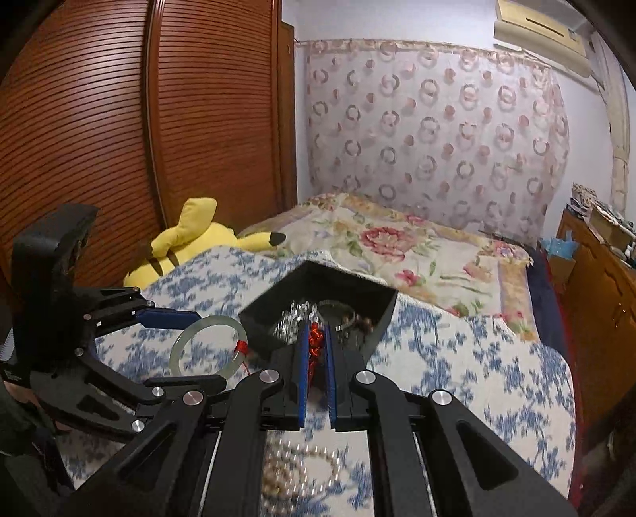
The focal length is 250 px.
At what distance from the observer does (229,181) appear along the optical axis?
102.3 cm

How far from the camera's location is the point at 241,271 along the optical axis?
405 millimetres

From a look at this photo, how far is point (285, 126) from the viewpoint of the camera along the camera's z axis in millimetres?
1295

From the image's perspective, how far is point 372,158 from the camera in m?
1.896

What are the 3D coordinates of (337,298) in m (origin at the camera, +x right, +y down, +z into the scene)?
(0.027, 0.038, 0.312)

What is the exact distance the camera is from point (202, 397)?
65mm

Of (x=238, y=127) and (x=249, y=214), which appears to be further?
(x=249, y=214)

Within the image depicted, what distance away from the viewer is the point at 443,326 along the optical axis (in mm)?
286

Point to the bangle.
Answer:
(187, 334)

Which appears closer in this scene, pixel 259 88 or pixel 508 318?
pixel 508 318

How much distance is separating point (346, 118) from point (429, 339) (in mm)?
2067

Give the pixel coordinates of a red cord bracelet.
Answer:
(315, 338)

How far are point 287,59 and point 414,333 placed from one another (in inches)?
90.96

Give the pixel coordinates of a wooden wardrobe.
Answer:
(99, 139)

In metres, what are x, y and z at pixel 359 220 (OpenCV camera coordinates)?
(0.225, -0.252, 1.273)

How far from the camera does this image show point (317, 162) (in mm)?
2166

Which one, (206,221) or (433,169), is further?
(433,169)

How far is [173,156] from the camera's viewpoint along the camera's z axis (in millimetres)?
731

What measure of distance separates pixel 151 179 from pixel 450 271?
1209 mm

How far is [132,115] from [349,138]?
174.9 cm
